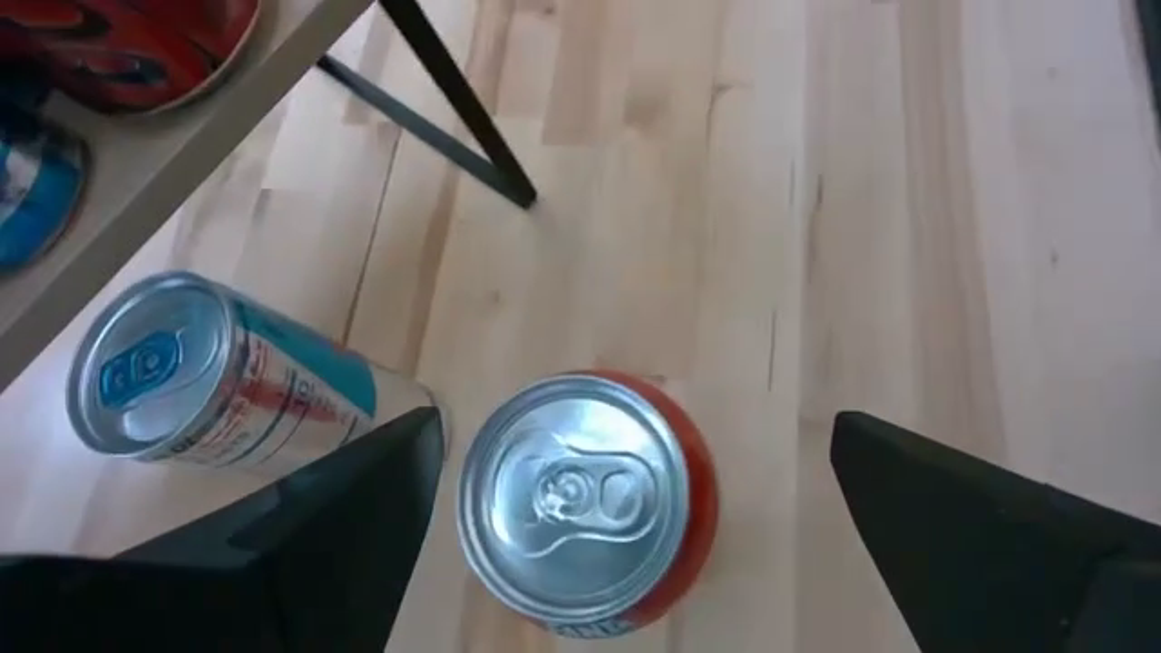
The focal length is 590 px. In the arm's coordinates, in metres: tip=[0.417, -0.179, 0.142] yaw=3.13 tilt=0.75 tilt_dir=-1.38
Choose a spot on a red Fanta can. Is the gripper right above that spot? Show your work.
Red Fanta can: pixel (585, 505)
Spot straight below the gripper: (649, 452)
Error right in the image ≈ -0.014 m
Error up in the image ≈ -0.011 m
Image right, in the arm's axes = (cos(yaw), sin(yaw)) = (cos(3.13), sin(3.13)) = (-1.000, 0.012)
Image up, in the arm's axes = (-sin(yaw), cos(yaw)) = (-0.012, -1.000)
Move = error right * image right + error up * image up = -0.014 * (-1.000, 0.012) + (-0.011) * (-0.012, -1.000) = (0.014, 0.011) m
New position = tip + move = (0.417, -0.179) + (0.014, 0.011) = (0.431, -0.168) m
Distance to move = sqrt(0.014^2 + 0.011^2) = 0.018 m
Lined up (within 0.02 m)? 0.018 < 0.02, so yes
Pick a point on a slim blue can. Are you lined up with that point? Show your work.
Slim blue can: pixel (202, 378)
Spot straight below the gripper: (649, 452)
Error right in the image ≈ -0.112 m
Error up in the image ≈ 0.021 m
Image right, in the arm's axes = (cos(yaw), sin(yaw)) = (cos(3.13), sin(3.13)) = (-1.000, 0.012)
Image up, in the arm's axes = (-sin(yaw), cos(yaw)) = (-0.012, -1.000)
Move = error right * image right + error up * image up = -0.112 * (-1.000, 0.012) + 0.021 * (-0.012, -1.000) = (0.112, -0.022) m
New position = tip + move = (0.417, -0.179) + (0.112, -0.022) = (0.529, -0.201) m
Distance to move = sqrt(0.112^2 + (-0.022)^2) = 0.114 m
Lined up (within 0.02 m)? 0.114 >= 0.02, so no
